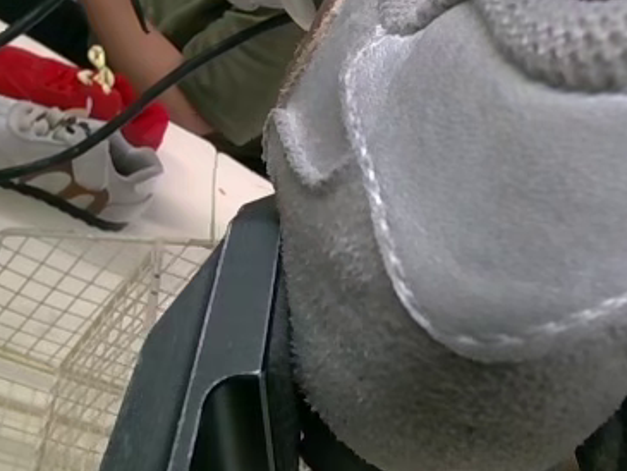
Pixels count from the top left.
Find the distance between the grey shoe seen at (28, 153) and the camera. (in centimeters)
It's roughly 46.2 centimeters from the lens.
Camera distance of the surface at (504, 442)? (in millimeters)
Roughly 62 millimeters.
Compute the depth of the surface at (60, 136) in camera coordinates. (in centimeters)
Its depth is about 47.6 centimeters.
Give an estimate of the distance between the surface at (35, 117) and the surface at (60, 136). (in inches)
About 0.9 inches, straight-line.
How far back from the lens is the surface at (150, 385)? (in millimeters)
64 millimeters from the camera.
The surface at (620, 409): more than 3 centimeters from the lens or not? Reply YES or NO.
YES
